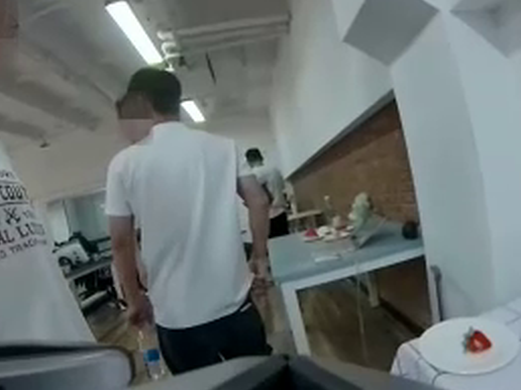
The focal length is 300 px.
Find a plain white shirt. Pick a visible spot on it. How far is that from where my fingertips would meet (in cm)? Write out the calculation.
Where the fingertips would meet: pixel (275, 348), depth ≈ 10.7 cm
Plain white shirt: pixel (178, 219), depth ≈ 90.7 cm
Forward = object depth - fingertip depth = 90.7 - 10.7 = 80.0 cm
Right of the fingertips ≈ -34.9 cm
Down from the fingertips ≈ -0.7 cm
Total distance = √(forward² + right² + down²) = √(80.0² + (-34.9)² + (-0.7)²) = 87.3 cm
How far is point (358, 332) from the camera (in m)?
2.049
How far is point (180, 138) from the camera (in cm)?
93.6
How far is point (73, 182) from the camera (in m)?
4.530
